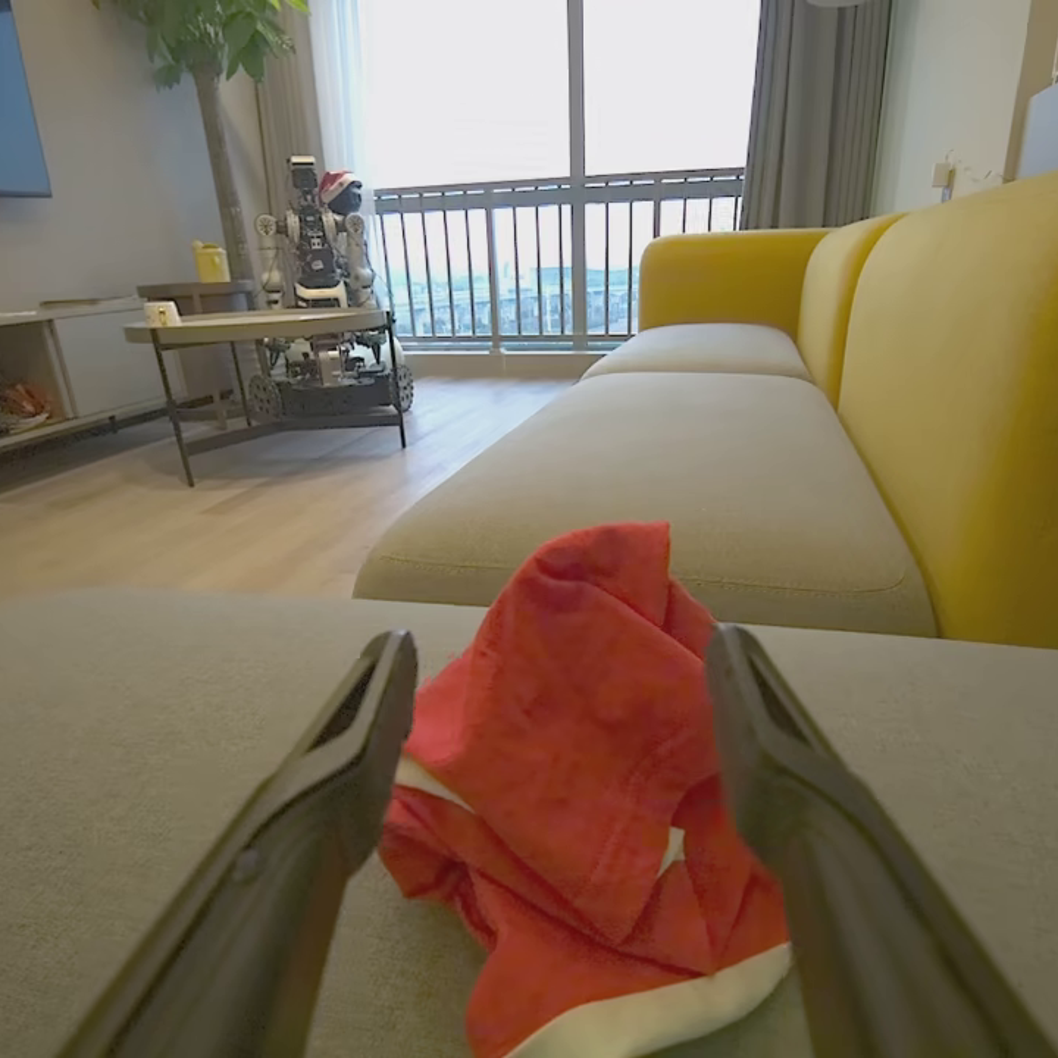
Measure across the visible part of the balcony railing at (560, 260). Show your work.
Actual size ≈ 75.4 cm
Edges: (556, 179), (566, 349)
Size in pixels = √((566 − 556)² + (349 − 179)²) = 170 px
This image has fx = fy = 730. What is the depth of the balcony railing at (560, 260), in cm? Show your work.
Depth = focal length × actual size ÷ size in pixels = 730 × 75.4 ÷ 170 = 323.8 cm
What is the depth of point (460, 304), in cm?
357.4
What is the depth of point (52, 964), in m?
0.244
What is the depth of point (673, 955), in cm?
19.3
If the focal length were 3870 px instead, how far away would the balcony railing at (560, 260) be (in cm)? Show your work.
Depth = focal length × actual size ÷ size in pixels = 3870 × 75.4 ÷ 170 = 1716.5 cm
